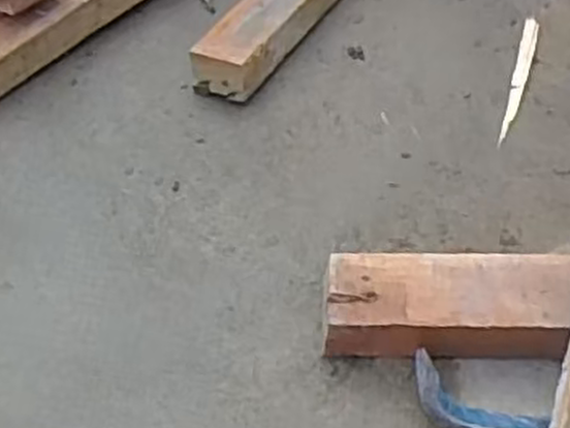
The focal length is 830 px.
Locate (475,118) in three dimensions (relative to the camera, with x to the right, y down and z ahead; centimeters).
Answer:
(16.5, -8.3, 71.3)

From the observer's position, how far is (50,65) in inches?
30.14

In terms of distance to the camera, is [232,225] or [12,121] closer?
[232,225]

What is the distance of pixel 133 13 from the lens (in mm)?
819

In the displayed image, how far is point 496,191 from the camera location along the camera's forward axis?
0.664 m

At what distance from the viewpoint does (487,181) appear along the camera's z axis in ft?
2.201

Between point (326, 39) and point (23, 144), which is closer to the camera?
point (23, 144)

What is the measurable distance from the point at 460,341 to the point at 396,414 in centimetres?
6.3

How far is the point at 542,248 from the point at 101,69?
42.6 centimetres

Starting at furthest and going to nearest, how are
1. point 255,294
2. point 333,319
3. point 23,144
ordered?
point 23,144 → point 255,294 → point 333,319

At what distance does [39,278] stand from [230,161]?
0.178 m

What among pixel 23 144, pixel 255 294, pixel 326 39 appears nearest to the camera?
pixel 255 294

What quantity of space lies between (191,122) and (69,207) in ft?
0.421

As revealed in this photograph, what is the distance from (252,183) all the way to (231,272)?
3.45 inches

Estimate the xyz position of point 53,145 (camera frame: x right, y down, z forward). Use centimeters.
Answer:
(-19.8, -5.9, 70.9)

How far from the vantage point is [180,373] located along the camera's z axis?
571mm

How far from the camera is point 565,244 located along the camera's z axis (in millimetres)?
628

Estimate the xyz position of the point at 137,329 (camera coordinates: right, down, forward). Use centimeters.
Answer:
(-10.5, 8.2, 59.7)

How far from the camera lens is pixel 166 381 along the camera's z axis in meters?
0.567

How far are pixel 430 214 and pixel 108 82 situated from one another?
0.321m

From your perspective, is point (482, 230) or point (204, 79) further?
point (204, 79)

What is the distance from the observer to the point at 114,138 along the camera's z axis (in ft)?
2.344

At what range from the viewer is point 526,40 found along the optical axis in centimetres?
77.0
